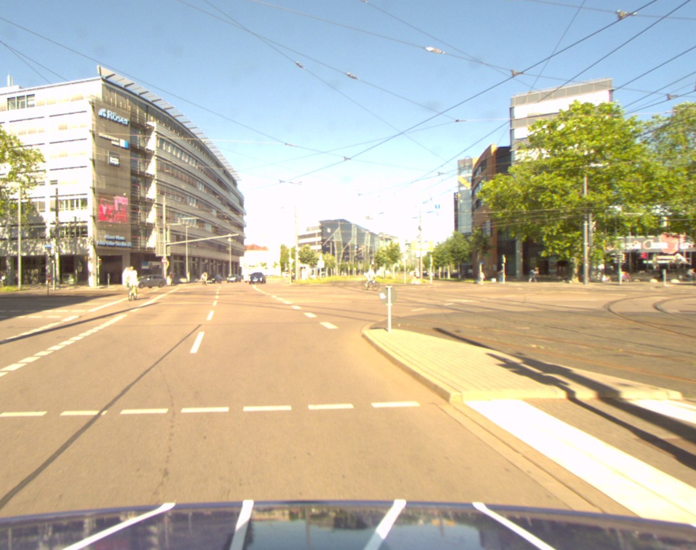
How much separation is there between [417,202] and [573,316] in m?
19.4

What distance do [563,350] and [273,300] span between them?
16.1m

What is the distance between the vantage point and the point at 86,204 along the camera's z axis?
156ft

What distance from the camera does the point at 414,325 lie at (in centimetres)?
1362

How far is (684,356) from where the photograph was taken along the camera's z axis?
959 cm

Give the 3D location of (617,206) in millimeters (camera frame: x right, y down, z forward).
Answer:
(27775, -7378, 56727)

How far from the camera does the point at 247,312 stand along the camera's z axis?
17895mm

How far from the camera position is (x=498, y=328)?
13.1m

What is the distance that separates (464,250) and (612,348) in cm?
6934

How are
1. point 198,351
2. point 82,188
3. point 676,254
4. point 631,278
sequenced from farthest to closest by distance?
point 676,254, point 631,278, point 82,188, point 198,351

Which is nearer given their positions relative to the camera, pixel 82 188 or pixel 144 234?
pixel 82 188

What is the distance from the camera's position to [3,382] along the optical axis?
6.19 meters

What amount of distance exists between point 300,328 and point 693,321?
11.4 metres

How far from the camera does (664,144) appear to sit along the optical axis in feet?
192

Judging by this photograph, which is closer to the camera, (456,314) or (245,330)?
(245,330)

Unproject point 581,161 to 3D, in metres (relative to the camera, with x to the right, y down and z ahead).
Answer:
(22.86, -11.70, 53.21)

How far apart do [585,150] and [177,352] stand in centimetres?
5326

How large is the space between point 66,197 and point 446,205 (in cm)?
4296

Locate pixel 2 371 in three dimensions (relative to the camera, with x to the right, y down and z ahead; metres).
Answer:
(-6.19, 1.74, 6.85)

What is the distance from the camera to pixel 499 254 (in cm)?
8518

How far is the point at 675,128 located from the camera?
57555 millimetres

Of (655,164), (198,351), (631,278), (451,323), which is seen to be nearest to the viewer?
(198,351)

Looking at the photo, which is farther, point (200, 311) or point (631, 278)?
point (631, 278)
